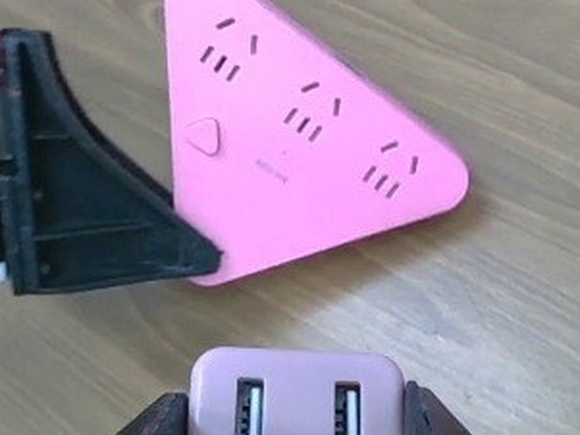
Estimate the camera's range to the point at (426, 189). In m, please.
From the viewpoint of this photo, the point at (426, 189) is 0.337m away.
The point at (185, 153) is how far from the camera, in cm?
The estimated depth of the point at (185, 153) from the camera is 33.4cm.
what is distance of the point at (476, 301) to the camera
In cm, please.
Seen from the camera, the point at (476, 301) lies at a depth of 33.5cm.
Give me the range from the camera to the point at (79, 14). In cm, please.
Looking through the camera, the point at (79, 14) is about 51.1cm away.
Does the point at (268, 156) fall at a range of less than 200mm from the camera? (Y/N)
N
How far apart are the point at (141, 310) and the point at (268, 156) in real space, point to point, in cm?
Between the point at (141, 310) and the point at (268, 156), the distance is 12.5cm.
